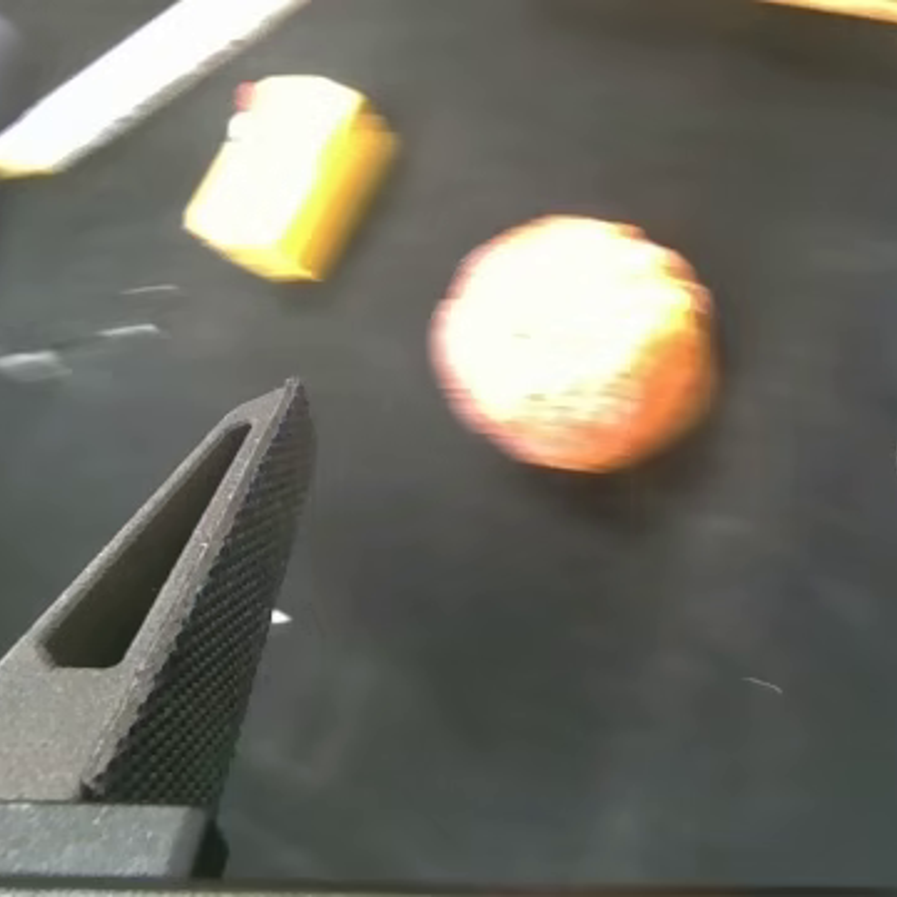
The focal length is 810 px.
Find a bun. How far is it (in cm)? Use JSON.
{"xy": [576, 342], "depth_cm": 22.2}
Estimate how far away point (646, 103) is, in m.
0.29
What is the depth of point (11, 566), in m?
0.32
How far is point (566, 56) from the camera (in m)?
0.30
